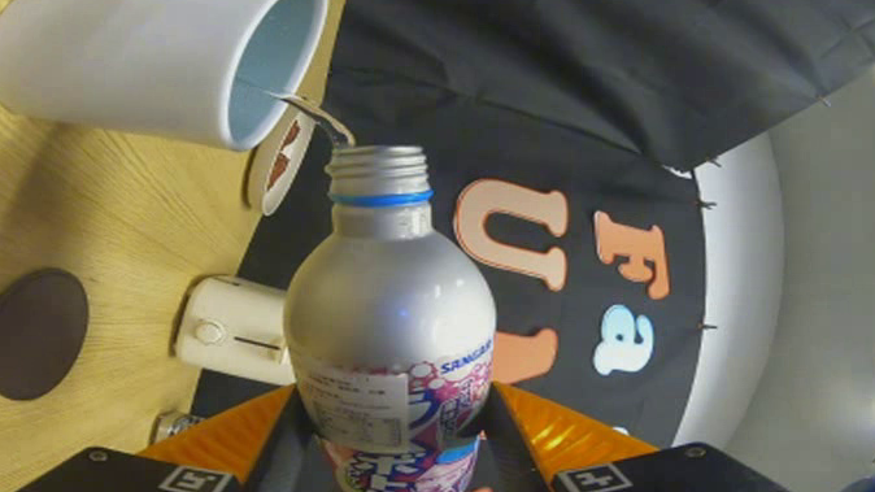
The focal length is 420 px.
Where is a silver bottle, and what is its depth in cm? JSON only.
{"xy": [388, 314], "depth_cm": 10.0}
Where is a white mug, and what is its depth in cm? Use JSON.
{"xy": [146, 44], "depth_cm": 7.3}
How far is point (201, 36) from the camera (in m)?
0.074
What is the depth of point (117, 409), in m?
0.294
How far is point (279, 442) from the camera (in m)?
0.101
